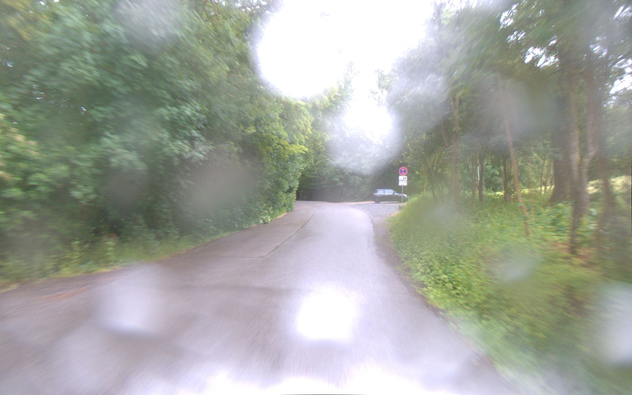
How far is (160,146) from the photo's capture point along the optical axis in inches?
444

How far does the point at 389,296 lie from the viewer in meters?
8.83

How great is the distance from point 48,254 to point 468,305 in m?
8.36

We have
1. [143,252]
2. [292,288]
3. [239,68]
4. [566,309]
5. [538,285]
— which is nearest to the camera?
[566,309]

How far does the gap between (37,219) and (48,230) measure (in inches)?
29.1

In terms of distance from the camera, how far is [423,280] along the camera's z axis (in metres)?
11.5

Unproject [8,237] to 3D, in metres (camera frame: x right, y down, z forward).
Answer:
(-6.03, 0.79, 10.25)

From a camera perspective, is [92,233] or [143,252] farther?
[92,233]

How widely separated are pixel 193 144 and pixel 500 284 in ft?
29.3

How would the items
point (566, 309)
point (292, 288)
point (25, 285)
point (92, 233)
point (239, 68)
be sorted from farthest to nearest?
point (239, 68) > point (92, 233) > point (25, 285) > point (292, 288) > point (566, 309)

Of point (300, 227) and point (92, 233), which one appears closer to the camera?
point (92, 233)

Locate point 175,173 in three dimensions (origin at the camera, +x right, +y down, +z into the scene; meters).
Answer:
(-4.10, -0.54, 14.95)

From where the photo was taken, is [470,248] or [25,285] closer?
[25,285]

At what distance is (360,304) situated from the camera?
798cm

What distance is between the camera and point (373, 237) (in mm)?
19717

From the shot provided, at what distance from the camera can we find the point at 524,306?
24.7 feet

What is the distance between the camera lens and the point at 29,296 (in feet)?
30.1

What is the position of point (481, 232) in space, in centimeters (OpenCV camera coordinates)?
(365, 83, 1208)

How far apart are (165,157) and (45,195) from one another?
7.97 feet

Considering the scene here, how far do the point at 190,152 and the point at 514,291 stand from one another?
7511mm

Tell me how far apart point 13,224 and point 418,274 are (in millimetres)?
8640

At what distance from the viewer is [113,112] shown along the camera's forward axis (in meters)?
11.6

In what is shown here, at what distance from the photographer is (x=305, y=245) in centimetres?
1650
